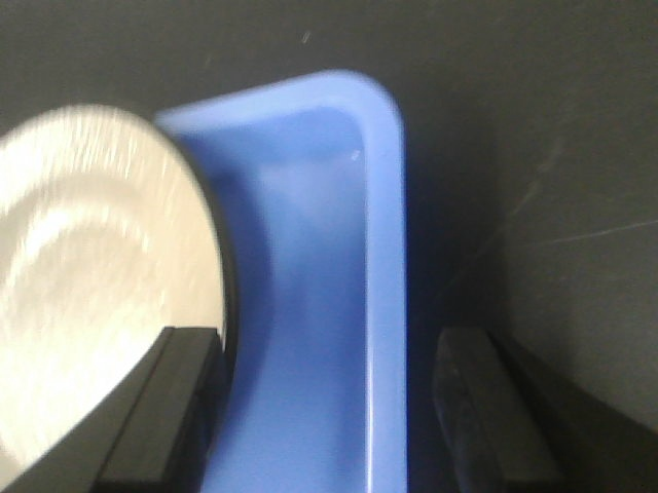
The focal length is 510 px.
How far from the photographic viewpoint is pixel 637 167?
0.191 meters

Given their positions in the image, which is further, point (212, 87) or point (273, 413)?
point (212, 87)

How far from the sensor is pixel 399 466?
0.511 feet

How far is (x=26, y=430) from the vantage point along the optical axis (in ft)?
0.887

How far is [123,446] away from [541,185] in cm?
18.1

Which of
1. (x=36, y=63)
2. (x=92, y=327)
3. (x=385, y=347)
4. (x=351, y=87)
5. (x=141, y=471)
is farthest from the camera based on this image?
(x=36, y=63)

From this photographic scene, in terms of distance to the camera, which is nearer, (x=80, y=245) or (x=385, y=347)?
(x=385, y=347)

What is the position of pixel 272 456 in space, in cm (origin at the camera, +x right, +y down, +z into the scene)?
(-2.4, 9.9, 22.6)

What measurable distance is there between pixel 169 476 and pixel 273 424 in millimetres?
169

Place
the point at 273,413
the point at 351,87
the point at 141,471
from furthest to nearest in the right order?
the point at 273,413 → the point at 351,87 → the point at 141,471

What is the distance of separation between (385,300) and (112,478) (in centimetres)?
11.4

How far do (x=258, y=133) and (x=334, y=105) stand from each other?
45 mm

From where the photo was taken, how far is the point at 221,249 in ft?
0.709

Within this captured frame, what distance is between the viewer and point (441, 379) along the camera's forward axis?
4.20 inches

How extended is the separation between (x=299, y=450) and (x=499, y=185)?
141mm

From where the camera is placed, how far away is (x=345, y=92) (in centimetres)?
19.7

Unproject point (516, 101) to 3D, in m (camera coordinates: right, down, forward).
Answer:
(0.080, -0.055, 0.218)

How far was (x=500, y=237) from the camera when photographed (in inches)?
8.20

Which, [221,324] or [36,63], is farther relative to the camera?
[36,63]

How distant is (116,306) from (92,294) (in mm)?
22

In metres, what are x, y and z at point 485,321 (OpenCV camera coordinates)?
(0.062, 0.036, 0.204)

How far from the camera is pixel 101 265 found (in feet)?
0.909

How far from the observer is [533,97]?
216 mm
